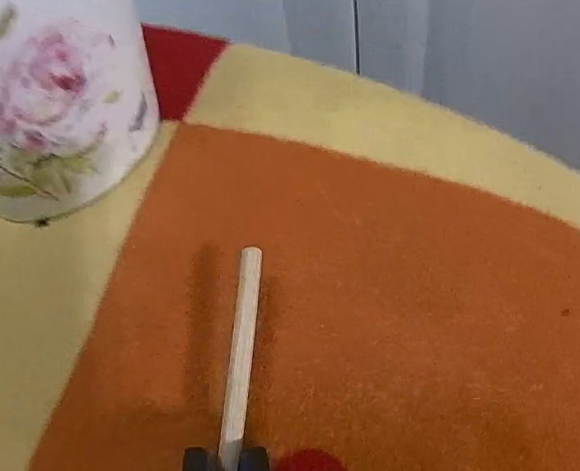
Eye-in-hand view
Tell me the distance from the viewpoint to the wooden chopstick at 241,345. (in cm) Tell me briefly.
I'd say 13.8 cm.
Tell me the distance from the viewpoint to the spot at pixel 535,256. (in cm) Tell me briefly.
I'd say 15.6 cm.
Tell me the distance from the viewpoint to the patterned mat at 496,328. (in cm) Tell me briefly.
I'd say 14.4 cm.
Tell me the distance from the viewpoint to the spot at pixel 347,386. (in cm) Tell me briefly.
I'd say 13.8 cm.
Tell me the distance from the viewpoint to the spot at pixel 285,319. (in cm) Tell me briefly.
I'd say 15.1 cm.
Tell me the distance from the viewpoint to the spot at pixel 94,191. (in cm) Tell me briefly.
I'd say 18.3 cm.
For the spot at pixel 416,15 and the spot at pixel 402,391, whose distance to the camera is larger? Tell me briefly.
I think the spot at pixel 416,15.
How far from the camera would you say the spot at pixel 49,210 is (cm)? Tell me briefly.
I'd say 17.9 cm.
